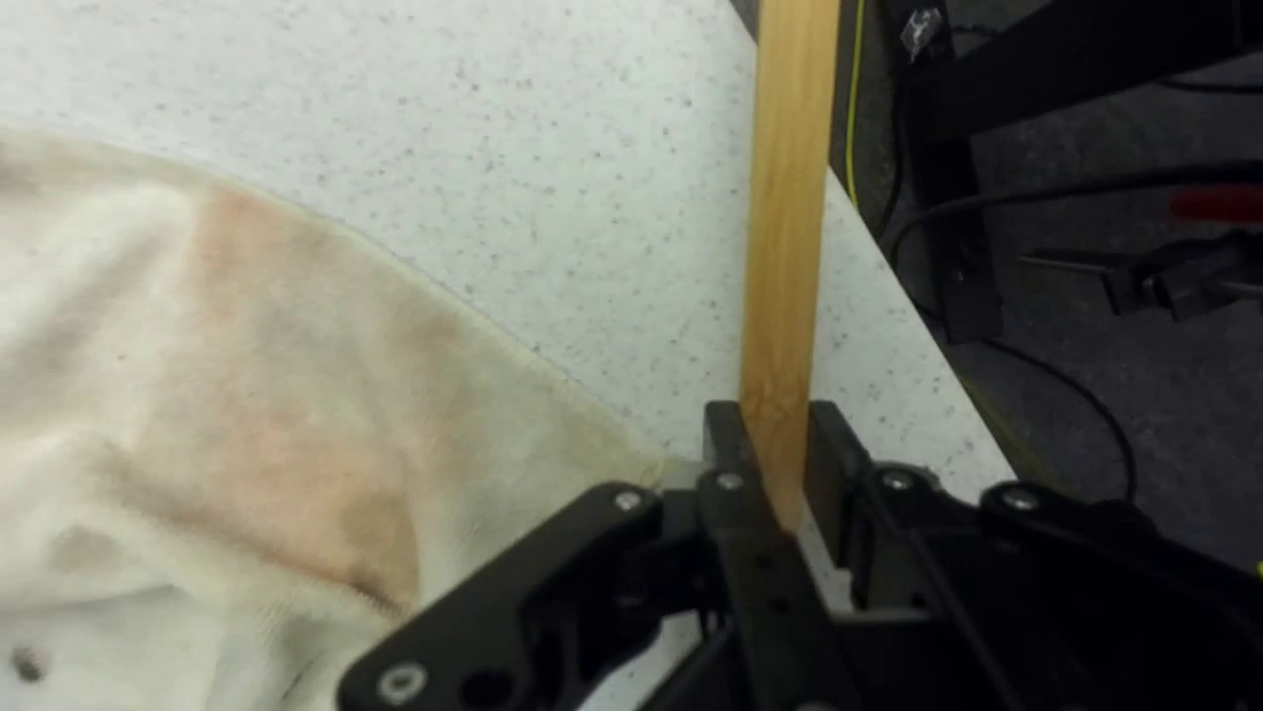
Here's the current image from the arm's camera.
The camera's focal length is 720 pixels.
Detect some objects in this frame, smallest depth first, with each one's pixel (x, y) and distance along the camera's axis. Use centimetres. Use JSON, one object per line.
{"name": "stained white cloth", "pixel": [243, 441], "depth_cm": 23.2}
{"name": "black metal clamp", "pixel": [1184, 278], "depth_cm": 29.2}

